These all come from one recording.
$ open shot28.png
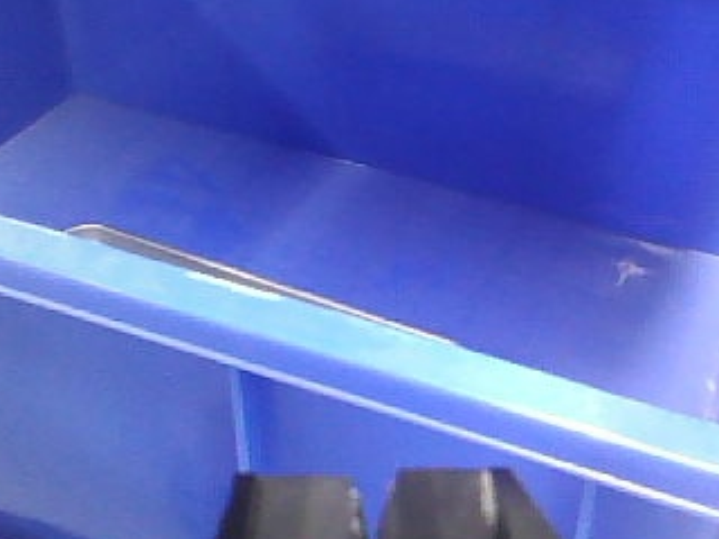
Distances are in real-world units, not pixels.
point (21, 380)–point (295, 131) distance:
13 in
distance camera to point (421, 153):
25 in
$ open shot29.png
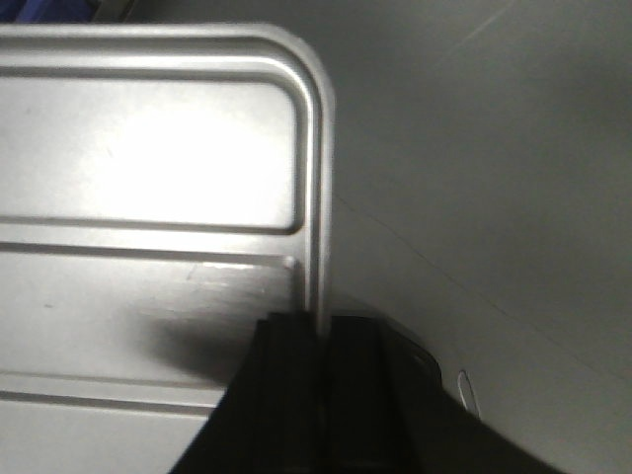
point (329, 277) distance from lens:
4 in
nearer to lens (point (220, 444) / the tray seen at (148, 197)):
point (220, 444)
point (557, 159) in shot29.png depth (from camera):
36 in
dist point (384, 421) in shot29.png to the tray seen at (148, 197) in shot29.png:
3 in
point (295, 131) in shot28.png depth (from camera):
26 in
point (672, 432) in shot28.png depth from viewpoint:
10 in
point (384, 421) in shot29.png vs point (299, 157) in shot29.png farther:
point (299, 157) in shot29.png
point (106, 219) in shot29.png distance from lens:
5 in
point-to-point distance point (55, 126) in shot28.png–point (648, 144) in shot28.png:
14 in
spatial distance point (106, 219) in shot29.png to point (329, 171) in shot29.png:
2 in
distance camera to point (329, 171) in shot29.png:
4 in
